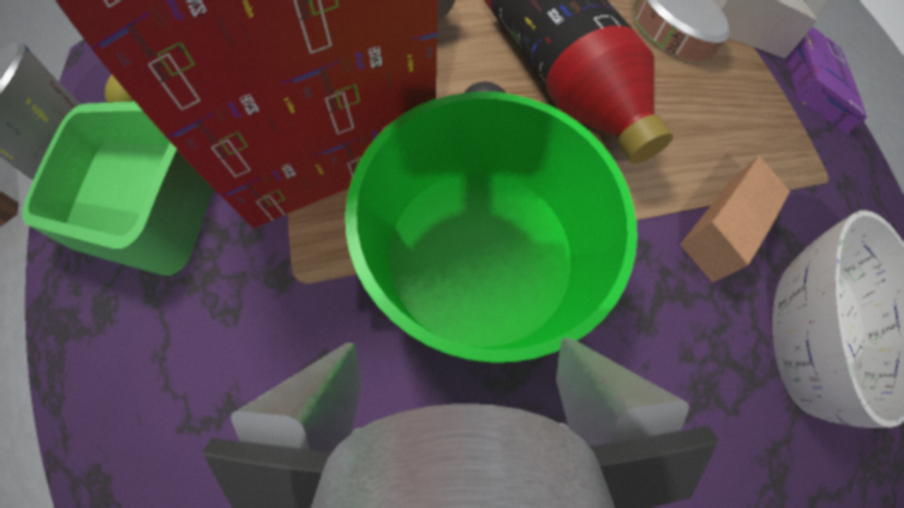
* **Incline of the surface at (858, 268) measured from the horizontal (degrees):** 78°
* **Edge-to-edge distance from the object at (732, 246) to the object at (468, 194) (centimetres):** 6.8 cm
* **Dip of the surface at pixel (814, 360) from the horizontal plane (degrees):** 84°
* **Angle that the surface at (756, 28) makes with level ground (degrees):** 90°
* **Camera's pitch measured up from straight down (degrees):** 19°
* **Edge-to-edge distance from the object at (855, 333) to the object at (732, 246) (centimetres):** 3.6 cm
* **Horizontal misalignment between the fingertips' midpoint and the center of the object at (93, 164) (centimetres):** 24.1 cm
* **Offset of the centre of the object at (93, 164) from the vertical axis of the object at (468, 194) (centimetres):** 23.8 cm
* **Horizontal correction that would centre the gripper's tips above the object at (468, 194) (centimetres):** 6.2 cm
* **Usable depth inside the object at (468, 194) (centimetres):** 5.6 cm
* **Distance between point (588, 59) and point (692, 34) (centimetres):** 14.6 cm
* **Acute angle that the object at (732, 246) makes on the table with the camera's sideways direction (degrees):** 41°
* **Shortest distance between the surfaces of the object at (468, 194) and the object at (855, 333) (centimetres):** 13.4 cm
